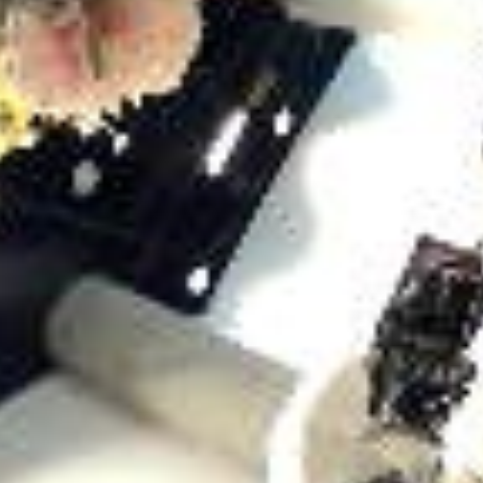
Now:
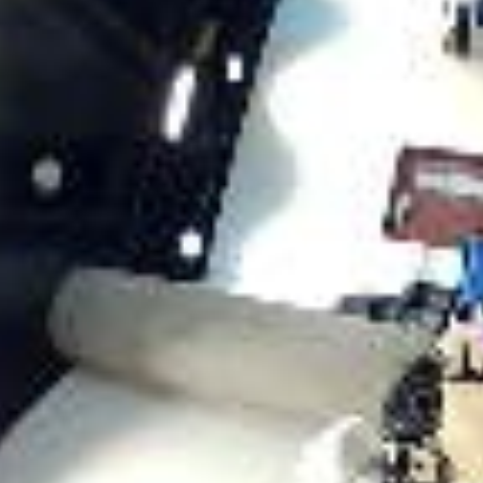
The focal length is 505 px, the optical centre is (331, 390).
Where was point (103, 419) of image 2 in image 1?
[79, 431]
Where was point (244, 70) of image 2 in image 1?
[291, 126]
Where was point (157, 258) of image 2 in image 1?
[165, 286]
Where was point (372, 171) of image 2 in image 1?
[383, 257]
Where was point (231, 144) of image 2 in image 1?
[261, 193]
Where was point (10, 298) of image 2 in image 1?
[15, 284]
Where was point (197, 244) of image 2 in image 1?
[205, 283]
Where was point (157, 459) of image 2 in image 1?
[122, 482]
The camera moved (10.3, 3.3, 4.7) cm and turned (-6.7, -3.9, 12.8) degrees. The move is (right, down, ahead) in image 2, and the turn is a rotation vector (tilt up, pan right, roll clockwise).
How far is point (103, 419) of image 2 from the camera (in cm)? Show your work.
Match in image 1: (79, 431)
Lens distortion: too large to triangulate
Depth by eye ≈ 300.7 cm
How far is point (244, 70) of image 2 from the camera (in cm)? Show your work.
Match in image 1: (291, 126)
Lens distortion: too large to triangulate
Depth by eye ≈ 444.3 cm
